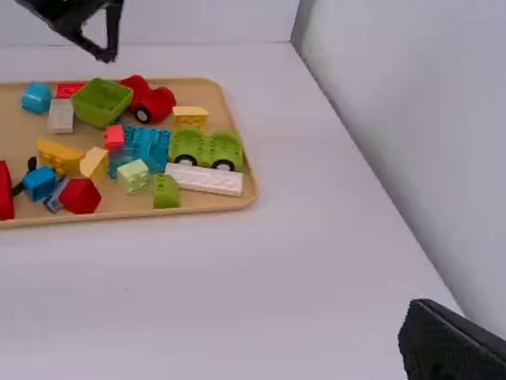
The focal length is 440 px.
1. What width must the gripper clear to close on the small yellow block at 94,165?
About 3.3 cm
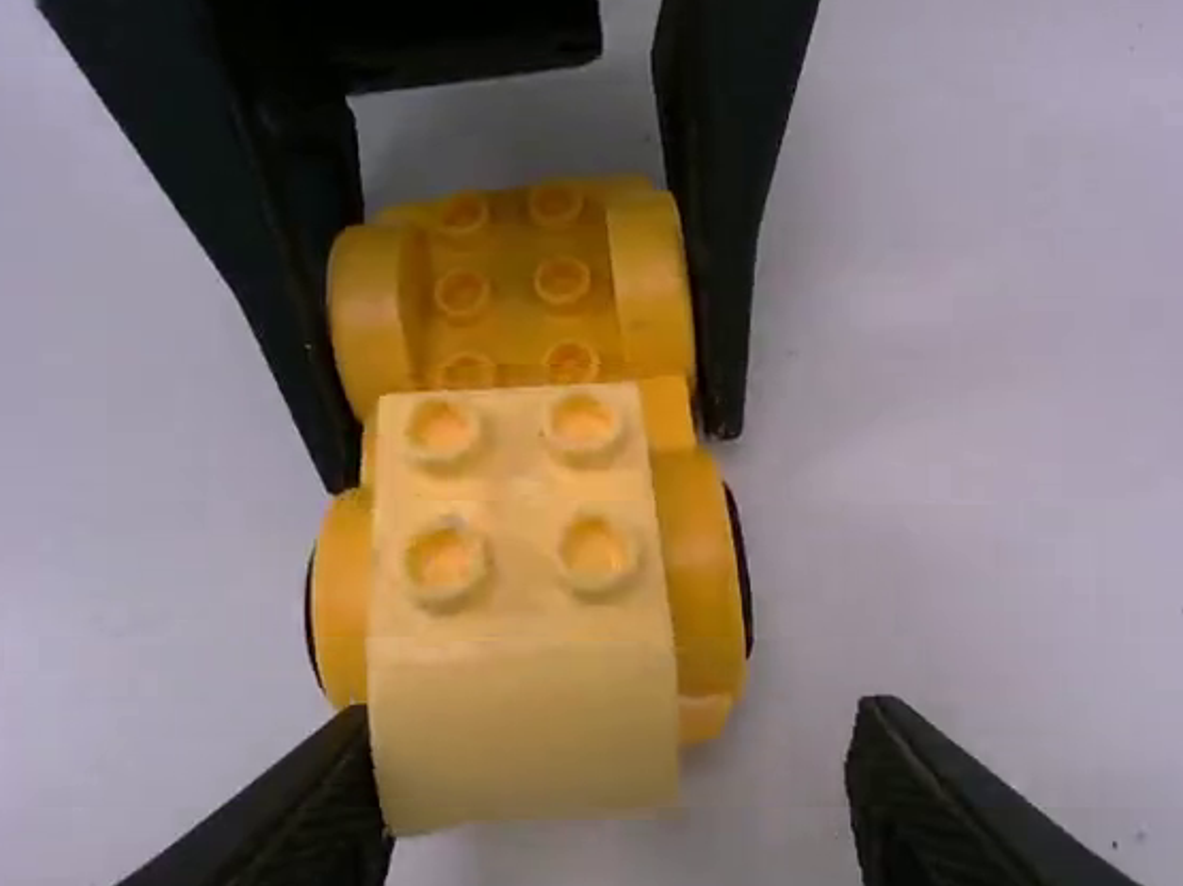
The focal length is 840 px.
2. What width must the gripper clear to close on the pale-yellow block at 521,640?
About 3.3 cm
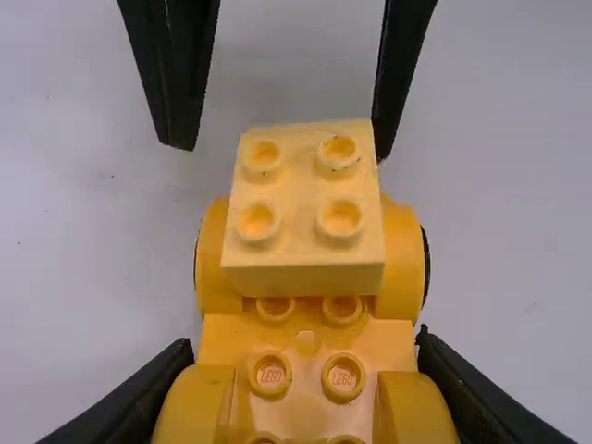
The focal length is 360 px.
3. What width must the gripper clear to close on the pale yellow block at 302,235?
About 3.2 cm
